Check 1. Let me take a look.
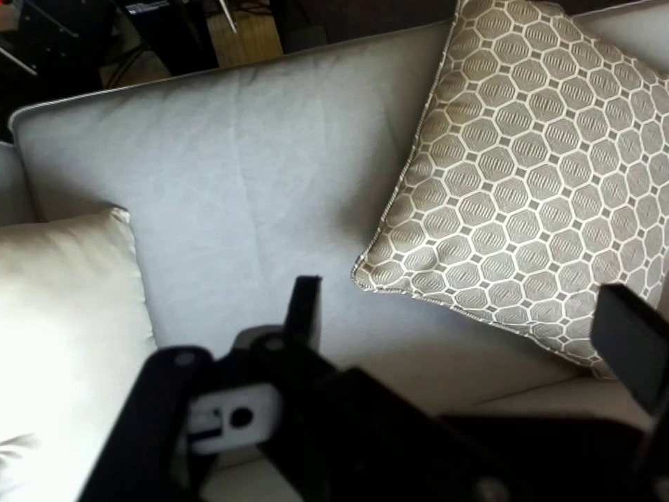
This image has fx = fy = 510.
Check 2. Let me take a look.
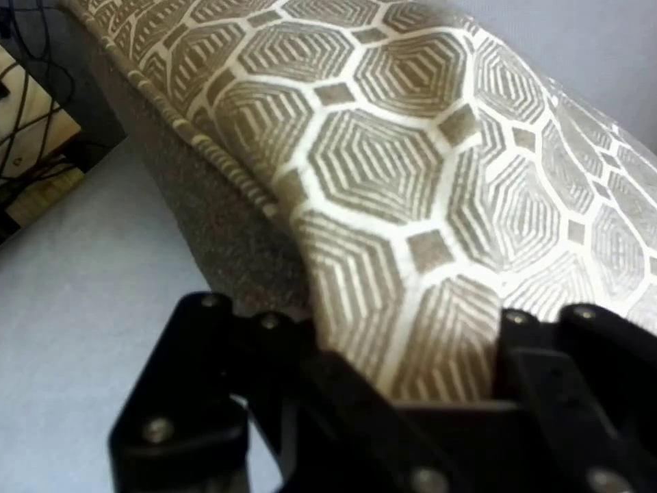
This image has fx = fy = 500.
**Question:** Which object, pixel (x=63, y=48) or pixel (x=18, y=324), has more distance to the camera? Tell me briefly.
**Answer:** Pixel (x=63, y=48), by depth.

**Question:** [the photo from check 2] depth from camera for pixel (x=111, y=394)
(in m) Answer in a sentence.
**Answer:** Pixel (x=111, y=394) sits about 0.482 meters away.

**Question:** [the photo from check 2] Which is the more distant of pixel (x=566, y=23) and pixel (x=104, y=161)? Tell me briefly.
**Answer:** pixel (x=566, y=23)

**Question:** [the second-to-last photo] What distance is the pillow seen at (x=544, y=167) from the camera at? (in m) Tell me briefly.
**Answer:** 0.664 meters from the camera.

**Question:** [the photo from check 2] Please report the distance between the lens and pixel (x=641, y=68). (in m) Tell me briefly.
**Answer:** 0.677 meters, roughly.

